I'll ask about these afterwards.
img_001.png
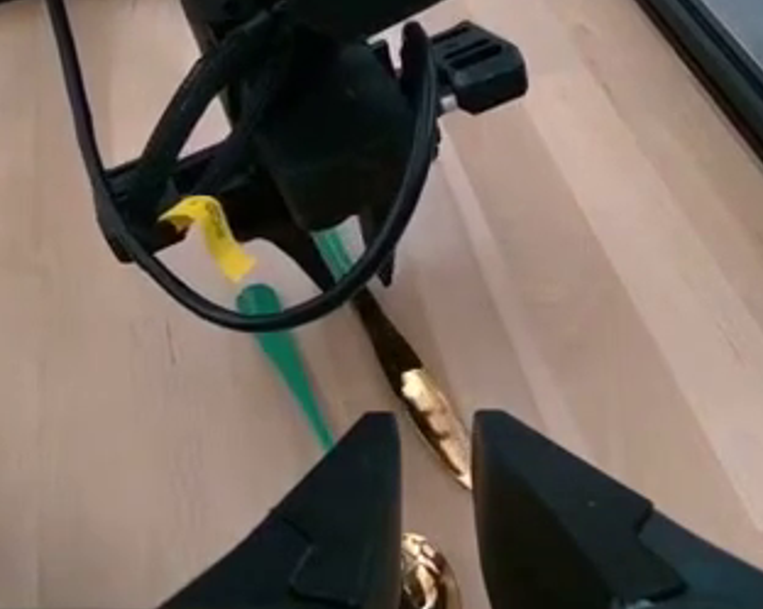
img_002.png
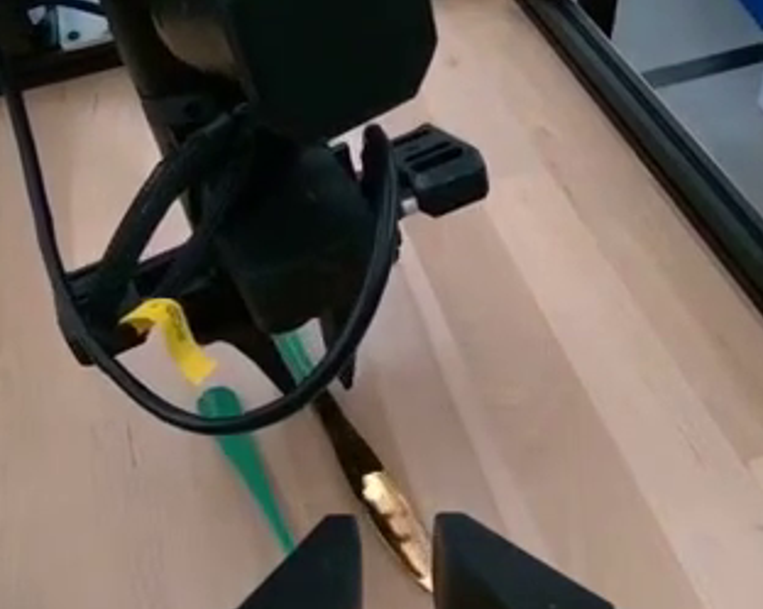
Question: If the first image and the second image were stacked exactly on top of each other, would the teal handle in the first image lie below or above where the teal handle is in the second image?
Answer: Above.

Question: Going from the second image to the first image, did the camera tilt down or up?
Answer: Down.

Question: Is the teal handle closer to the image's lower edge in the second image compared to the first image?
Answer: Yes.

